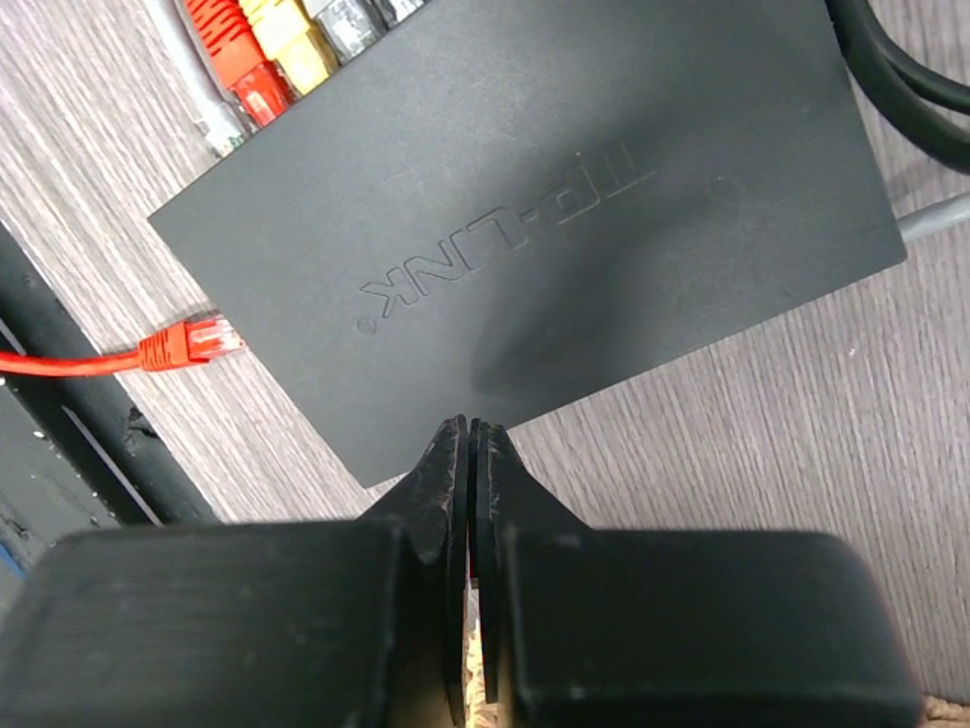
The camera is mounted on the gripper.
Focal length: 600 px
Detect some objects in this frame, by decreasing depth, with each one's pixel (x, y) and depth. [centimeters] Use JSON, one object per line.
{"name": "red ethernet cable", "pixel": [181, 345], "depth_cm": 18.7}
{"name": "gray ethernet cable", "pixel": [223, 132], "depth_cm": 15.1}
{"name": "red ethernet cable", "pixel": [240, 64], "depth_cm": 14.3}
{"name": "yellow ethernet cable", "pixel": [282, 29], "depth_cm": 13.7}
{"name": "black cable", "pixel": [931, 85], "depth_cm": 13.4}
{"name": "black cable", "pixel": [943, 141], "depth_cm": 10.6}

